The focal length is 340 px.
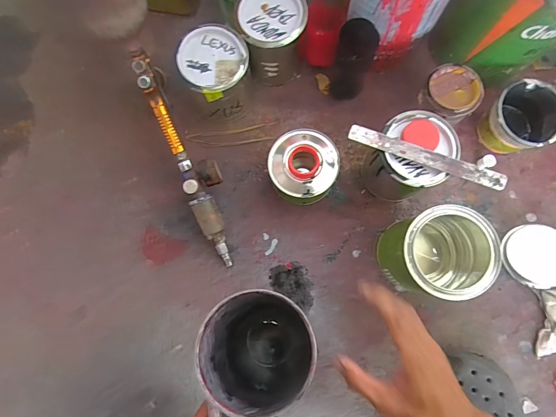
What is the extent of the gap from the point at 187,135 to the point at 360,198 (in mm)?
302

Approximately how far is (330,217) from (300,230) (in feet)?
0.171

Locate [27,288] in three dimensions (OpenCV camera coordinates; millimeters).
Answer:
(-390, 125, 534)

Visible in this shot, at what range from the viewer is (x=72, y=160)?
1.912 feet

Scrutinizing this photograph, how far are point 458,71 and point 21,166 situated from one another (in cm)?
70.3

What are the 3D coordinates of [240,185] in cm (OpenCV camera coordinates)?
(-6.0, -3.8, 55.6)

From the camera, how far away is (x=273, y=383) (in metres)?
0.310

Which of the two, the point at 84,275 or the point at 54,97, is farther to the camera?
the point at 54,97

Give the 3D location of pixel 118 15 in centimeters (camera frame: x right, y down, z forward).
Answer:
(-19.6, -23.8, 42.3)

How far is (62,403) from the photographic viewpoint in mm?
500

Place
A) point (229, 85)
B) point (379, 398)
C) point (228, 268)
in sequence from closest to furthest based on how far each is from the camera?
point (379, 398), point (229, 85), point (228, 268)

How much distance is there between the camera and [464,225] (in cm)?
45.7

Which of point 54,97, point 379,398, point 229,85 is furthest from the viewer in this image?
point 54,97

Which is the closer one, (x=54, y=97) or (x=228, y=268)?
(x=228, y=268)

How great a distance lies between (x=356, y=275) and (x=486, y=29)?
387 millimetres

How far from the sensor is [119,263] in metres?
0.537

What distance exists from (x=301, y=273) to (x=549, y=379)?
0.380m

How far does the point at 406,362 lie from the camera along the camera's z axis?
0.340 metres

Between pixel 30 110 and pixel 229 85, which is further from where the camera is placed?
pixel 30 110

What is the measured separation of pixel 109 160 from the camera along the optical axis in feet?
1.896

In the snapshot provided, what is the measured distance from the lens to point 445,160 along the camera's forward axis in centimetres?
43.2

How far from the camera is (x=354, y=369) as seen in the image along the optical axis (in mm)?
365

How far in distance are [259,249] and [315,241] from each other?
0.089m
